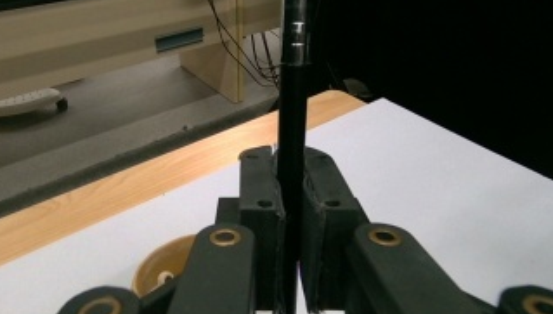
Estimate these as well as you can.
The Euclidean distance from the stick at x=290, y=122 to the cup at x=163, y=264 measures 0.227 metres.
Going straight from the surface at x=260, y=101 to the surface at x=146, y=143 covers 0.607 metres.
When the cup at x=163, y=264 and the stick at x=290, y=122 are compared by distance to the camera, the closer is the stick.
Along the camera's viewing axis, the surface at x=375, y=49 is 1.476 metres out.
Measured from the camera, the surface at x=260, y=101 is 1.875 metres away.
Taking depth into account, the surface at x=59, y=94 and the surface at x=71, y=248 are 1.605 metres apart.
The vector from the surface at x=539, y=153 to the surface at x=363, y=290 has a length of 1.289 metres.
